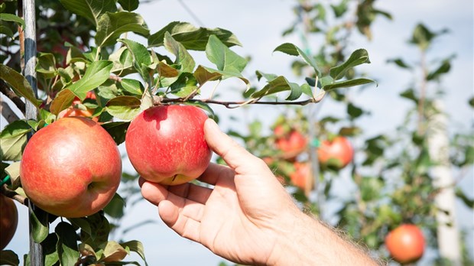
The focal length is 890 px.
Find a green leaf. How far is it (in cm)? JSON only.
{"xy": [192, 36], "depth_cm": 82.1}
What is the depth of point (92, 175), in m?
0.74
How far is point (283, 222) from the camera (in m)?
0.89
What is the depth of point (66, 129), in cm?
74.6
